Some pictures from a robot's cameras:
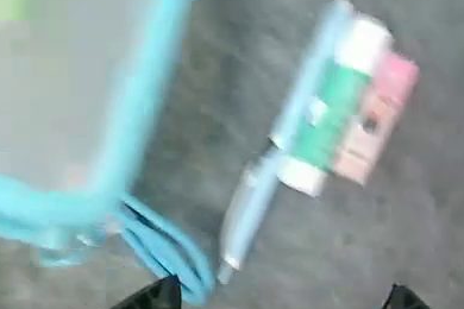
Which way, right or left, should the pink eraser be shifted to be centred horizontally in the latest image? left
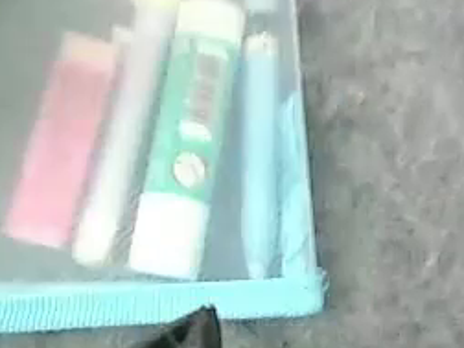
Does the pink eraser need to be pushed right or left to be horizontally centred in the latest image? right
